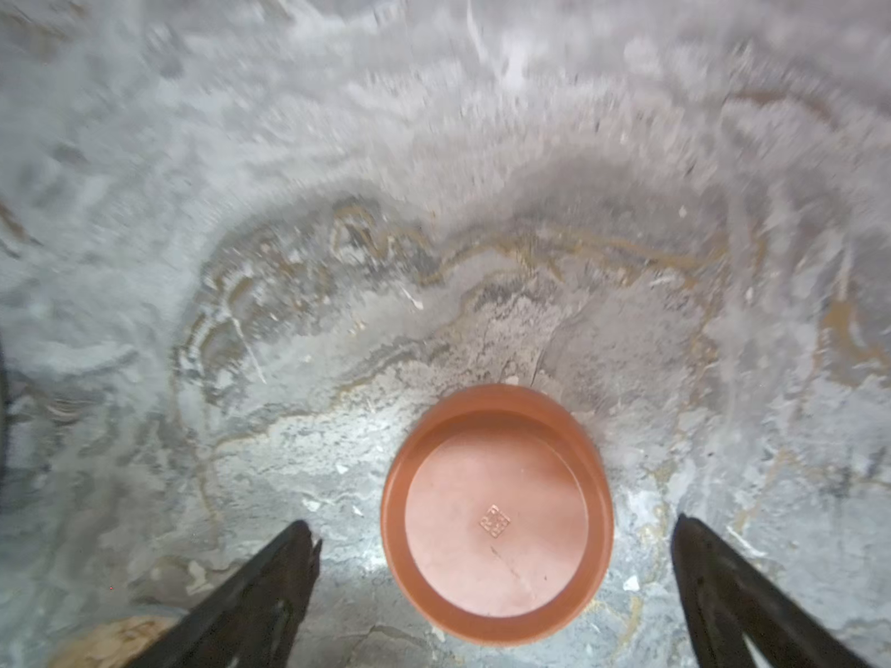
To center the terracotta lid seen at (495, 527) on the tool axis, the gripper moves 0.2 centimetres left and 2.9 centimetres down.
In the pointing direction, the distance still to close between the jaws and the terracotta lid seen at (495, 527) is 2.6 centimetres.
